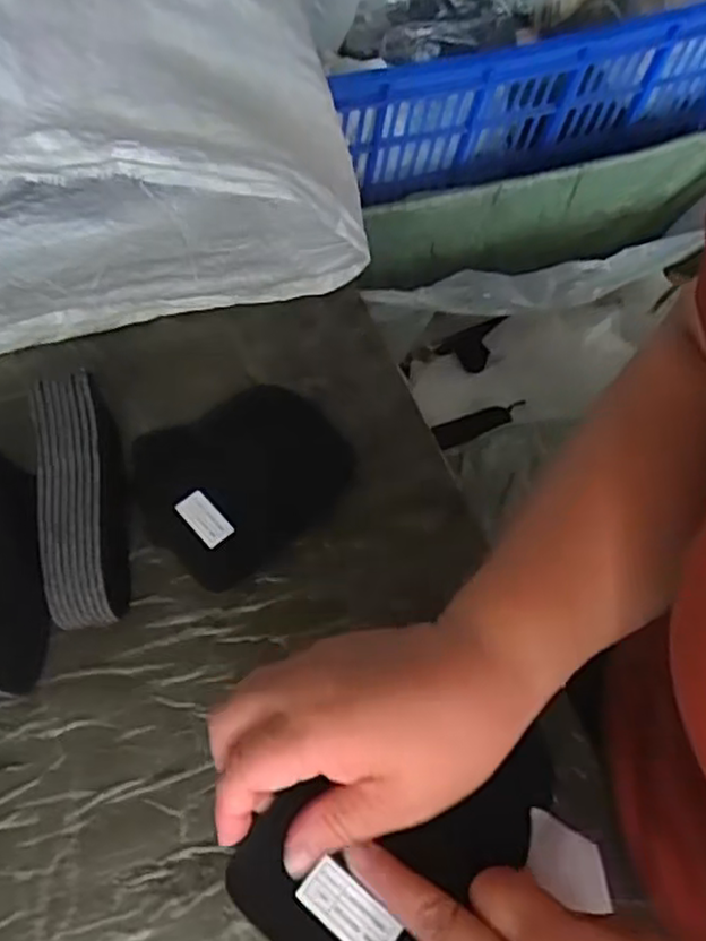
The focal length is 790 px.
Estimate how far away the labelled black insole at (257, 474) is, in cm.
55.5
